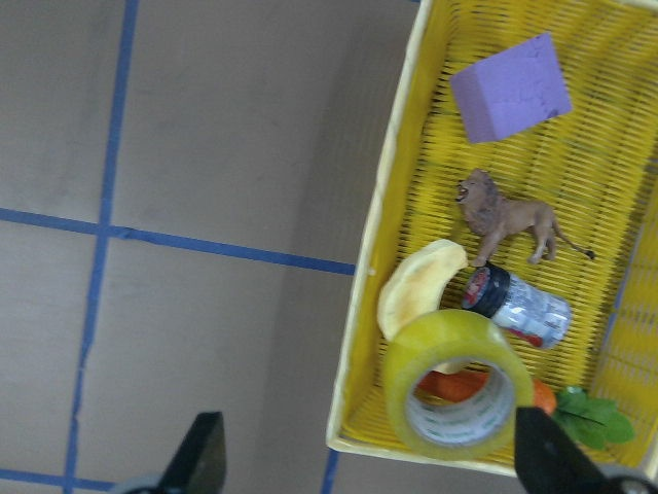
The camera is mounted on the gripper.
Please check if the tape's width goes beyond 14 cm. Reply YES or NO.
NO.

